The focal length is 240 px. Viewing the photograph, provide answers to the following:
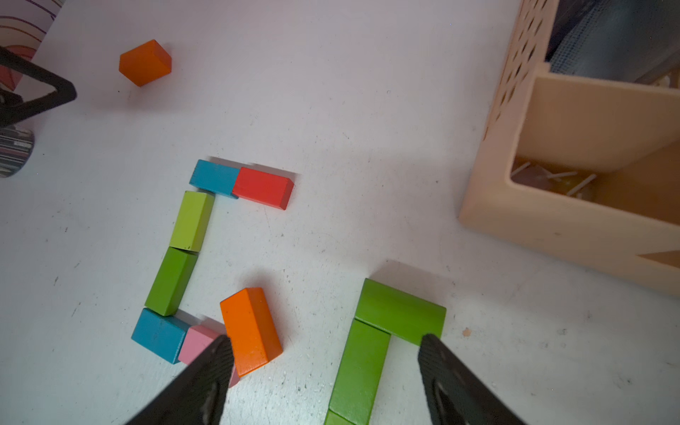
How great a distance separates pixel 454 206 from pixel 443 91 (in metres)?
0.12

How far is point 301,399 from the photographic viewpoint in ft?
0.67

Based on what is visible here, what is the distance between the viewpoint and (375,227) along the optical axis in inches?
8.83

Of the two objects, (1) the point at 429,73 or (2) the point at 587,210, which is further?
(1) the point at 429,73

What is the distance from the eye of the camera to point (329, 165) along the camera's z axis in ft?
0.83

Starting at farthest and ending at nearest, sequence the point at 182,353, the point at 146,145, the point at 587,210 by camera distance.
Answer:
1. the point at 146,145
2. the point at 182,353
3. the point at 587,210

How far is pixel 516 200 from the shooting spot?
13.1 cm

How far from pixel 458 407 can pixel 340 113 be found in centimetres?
25.2

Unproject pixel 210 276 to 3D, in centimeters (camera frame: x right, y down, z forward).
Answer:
(-12.5, 6.3, 25.2)

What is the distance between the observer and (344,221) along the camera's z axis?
23.3cm

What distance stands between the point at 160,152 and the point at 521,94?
378 millimetres

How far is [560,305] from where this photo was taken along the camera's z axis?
0.583ft

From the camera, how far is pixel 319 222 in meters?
0.24

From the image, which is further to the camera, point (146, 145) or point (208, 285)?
point (146, 145)

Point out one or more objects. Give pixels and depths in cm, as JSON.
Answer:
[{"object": "skewed orange block", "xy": [252, 330], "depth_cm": 19.8}, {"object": "green crosspiece", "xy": [401, 313], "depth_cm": 17.4}]

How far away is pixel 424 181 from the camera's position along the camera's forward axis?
0.737ft

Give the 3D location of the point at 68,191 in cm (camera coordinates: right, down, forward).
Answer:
(-37.0, -2.7, 33.8)

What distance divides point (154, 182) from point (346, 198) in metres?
0.25
